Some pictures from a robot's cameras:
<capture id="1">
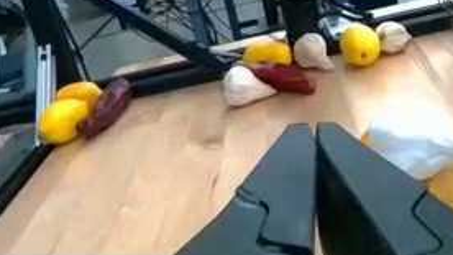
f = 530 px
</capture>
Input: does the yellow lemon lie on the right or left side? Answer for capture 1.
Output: right
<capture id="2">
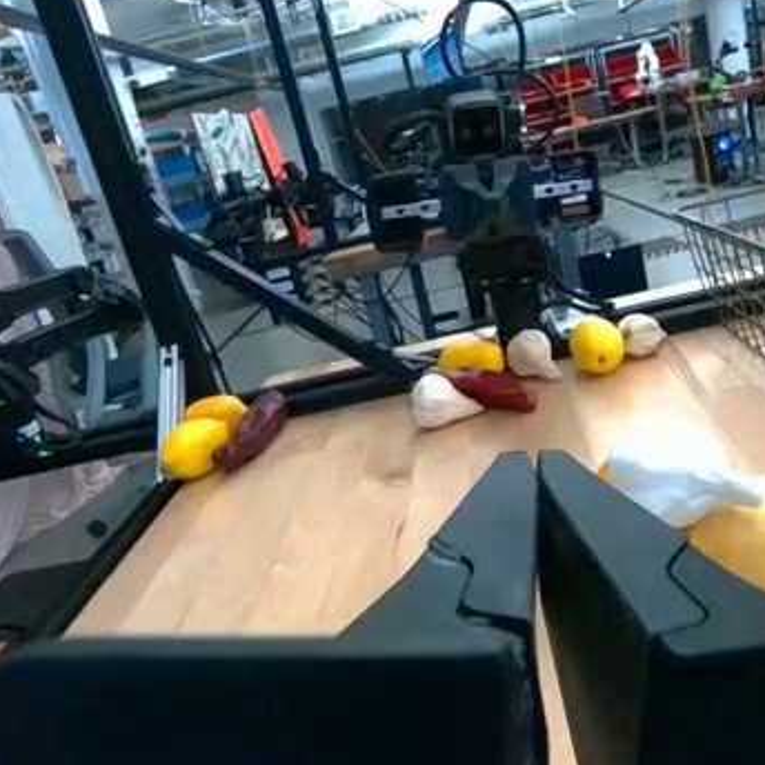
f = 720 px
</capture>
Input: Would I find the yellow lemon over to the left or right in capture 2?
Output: right
